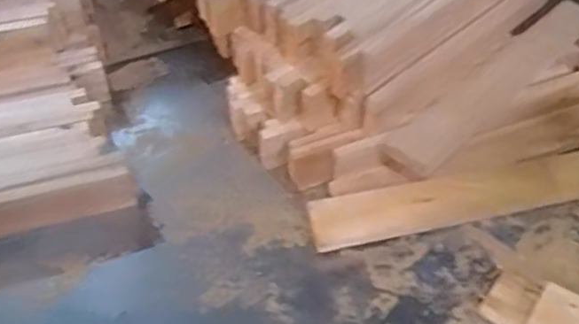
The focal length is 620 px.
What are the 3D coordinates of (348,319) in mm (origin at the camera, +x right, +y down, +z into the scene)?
(73, 193, 760)

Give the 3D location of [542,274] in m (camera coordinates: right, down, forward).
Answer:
(0.337, 0.151, 0.809)

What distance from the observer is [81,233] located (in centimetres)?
84.8

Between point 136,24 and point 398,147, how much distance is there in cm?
63.3

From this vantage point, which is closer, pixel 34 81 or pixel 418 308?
pixel 418 308

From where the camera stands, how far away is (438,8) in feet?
2.935

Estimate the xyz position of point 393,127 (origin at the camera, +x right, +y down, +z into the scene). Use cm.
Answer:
(15.0, -5.1, 88.6)

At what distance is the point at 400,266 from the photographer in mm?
812

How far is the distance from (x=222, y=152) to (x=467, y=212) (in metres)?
0.383

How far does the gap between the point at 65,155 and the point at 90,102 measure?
0.110 meters

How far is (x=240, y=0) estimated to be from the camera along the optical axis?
92.3cm

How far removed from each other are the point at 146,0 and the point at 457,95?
2.381ft

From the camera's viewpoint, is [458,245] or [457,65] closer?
[458,245]

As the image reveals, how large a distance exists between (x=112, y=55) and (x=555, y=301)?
0.862m

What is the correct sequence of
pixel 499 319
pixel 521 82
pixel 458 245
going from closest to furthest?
pixel 499 319, pixel 458 245, pixel 521 82

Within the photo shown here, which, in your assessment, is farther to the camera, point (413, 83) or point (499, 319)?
point (413, 83)

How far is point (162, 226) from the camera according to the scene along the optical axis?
0.864m

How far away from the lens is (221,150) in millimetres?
979

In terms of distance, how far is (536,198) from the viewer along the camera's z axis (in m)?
0.888

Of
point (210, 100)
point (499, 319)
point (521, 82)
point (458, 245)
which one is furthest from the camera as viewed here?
point (210, 100)

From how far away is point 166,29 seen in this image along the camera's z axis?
1.182 meters

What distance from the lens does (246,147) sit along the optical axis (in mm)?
976

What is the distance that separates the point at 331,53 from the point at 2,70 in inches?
20.81
